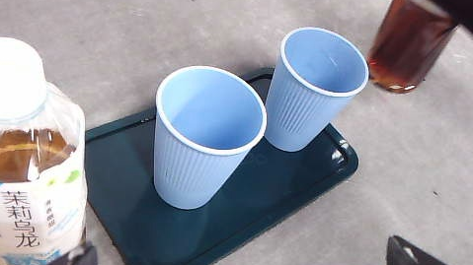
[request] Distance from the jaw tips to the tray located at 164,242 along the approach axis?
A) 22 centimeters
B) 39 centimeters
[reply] A
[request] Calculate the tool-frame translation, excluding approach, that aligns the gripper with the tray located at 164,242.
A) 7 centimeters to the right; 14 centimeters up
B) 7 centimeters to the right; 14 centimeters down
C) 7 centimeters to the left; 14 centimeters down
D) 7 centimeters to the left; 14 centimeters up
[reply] C
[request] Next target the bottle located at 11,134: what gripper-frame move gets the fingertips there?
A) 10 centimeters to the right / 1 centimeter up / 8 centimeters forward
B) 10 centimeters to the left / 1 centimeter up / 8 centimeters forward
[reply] B
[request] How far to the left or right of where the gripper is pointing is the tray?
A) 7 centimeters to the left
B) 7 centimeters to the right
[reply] A
